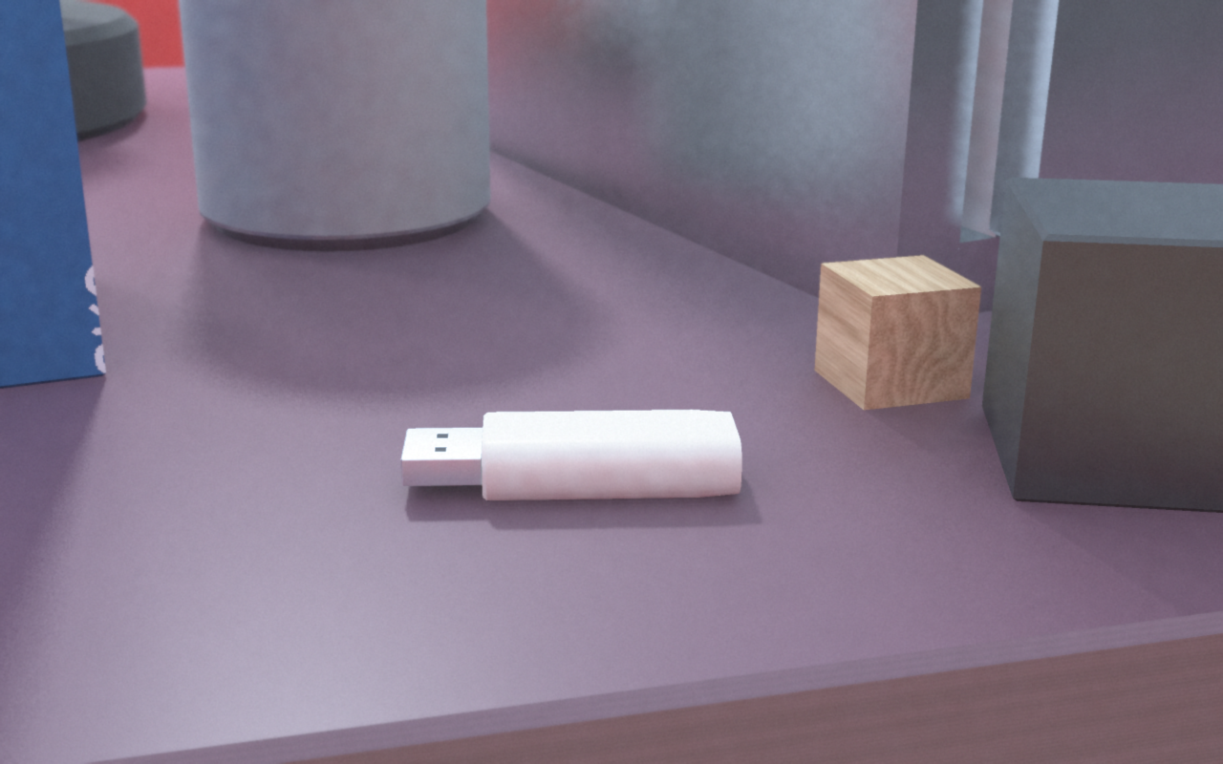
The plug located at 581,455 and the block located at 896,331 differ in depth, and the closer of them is the plug.
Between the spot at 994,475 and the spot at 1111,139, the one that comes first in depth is the spot at 994,475.
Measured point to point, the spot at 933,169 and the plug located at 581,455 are 11 centimetres apart.
